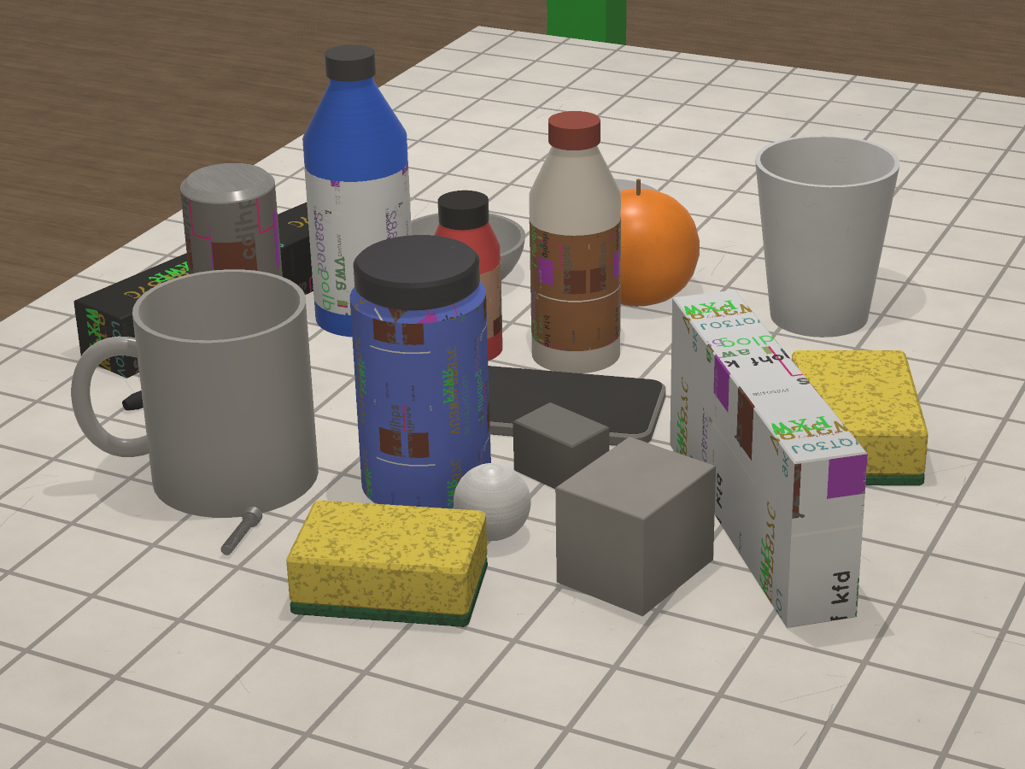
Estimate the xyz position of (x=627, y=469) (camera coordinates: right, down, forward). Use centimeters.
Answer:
(5.6, 4.2, 100.5)

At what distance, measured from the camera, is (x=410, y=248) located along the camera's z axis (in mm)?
1049

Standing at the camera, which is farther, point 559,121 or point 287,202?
point 287,202

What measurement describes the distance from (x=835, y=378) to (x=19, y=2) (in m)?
3.969

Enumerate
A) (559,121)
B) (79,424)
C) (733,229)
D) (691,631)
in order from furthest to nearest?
(733,229) > (559,121) > (79,424) > (691,631)

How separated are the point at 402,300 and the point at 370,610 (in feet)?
0.504

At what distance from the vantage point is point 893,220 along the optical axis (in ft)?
4.641

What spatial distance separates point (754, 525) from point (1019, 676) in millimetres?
147

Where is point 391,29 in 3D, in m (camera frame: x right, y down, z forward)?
(-0.267, -0.785, 4.522)

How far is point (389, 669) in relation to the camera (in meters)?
0.955

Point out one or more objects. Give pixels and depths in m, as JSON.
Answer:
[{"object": "box", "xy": [769, 457], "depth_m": 0.970}, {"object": "sponge", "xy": [388, 563], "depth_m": 0.976}]

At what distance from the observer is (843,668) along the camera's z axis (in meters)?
0.948

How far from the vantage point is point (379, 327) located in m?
1.023

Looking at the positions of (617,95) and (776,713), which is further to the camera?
(617,95)

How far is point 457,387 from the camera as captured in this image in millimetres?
1039

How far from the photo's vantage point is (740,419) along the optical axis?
3.299 feet

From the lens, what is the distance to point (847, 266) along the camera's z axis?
122.8cm

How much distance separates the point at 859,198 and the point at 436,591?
39.1 cm
